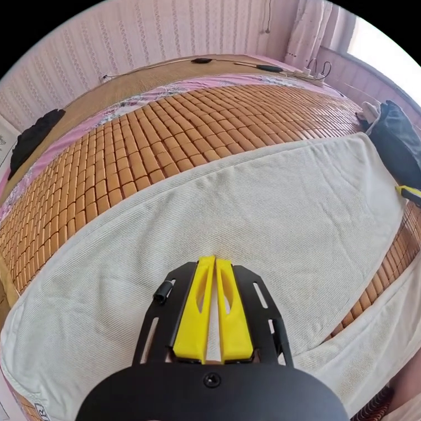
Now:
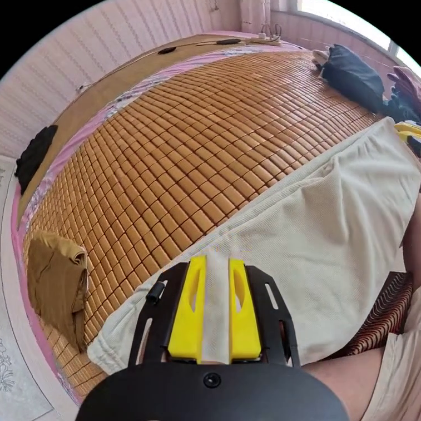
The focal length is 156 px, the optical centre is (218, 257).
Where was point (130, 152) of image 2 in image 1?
[92, 196]
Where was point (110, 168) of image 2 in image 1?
[67, 211]
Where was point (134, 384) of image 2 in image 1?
on the gripper
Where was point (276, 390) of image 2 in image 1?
on the gripper
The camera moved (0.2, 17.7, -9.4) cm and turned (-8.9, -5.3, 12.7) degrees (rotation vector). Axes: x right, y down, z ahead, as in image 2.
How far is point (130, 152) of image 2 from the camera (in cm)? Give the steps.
Match in image 1: (92, 196)
Lens distortion: too large to triangulate
Depth by eye ≈ 30.4 cm
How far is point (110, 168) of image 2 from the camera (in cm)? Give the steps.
Match in image 1: (67, 211)
Lens distortion: too large to triangulate
Depth by eye ≈ 31.0 cm
